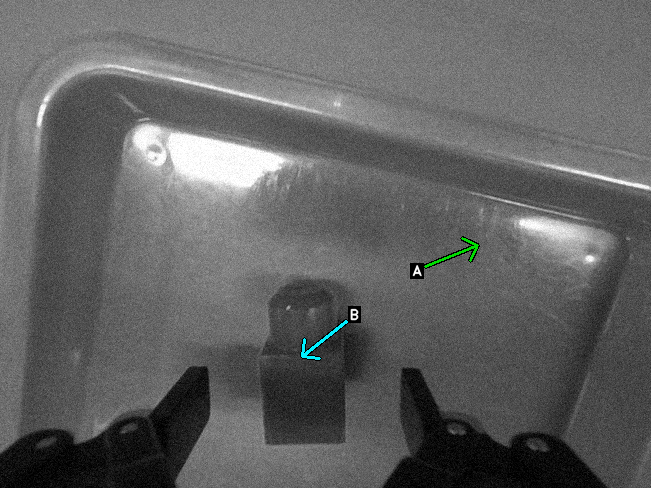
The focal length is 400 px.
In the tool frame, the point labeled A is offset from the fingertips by 7.2 centimetres to the right, 6.3 centimetres up and 0.5 centimetres forward.
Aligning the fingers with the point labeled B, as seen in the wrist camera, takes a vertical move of 2.5 centimetres up.
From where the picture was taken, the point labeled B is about 14.2 centimetres away.
